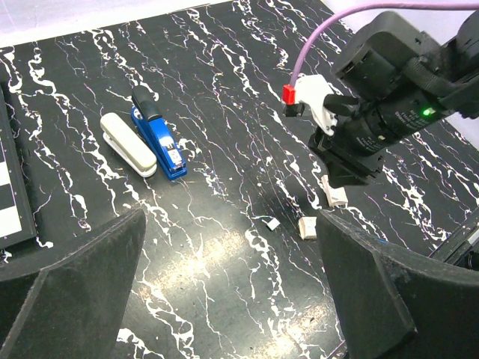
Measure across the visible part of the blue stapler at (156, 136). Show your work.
Real size ≈ 15.7 cm
Opposite edges: (133, 89), (177, 177)
Size in the image = sqrt((177 - 133)^2 + (177 - 89)^2) = 98 px
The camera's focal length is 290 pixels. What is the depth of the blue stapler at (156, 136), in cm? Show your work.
Depth = focal length * real size / size in the image = 290 * 15.7 / 98 = 46.5 cm
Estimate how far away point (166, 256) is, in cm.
40.8
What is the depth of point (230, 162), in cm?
50.0
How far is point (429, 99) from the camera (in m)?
0.273
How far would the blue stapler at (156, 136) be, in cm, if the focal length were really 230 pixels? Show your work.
Depth = focal length * real size / size in the image = 230 * 15.7 / 98 = 36.8 cm
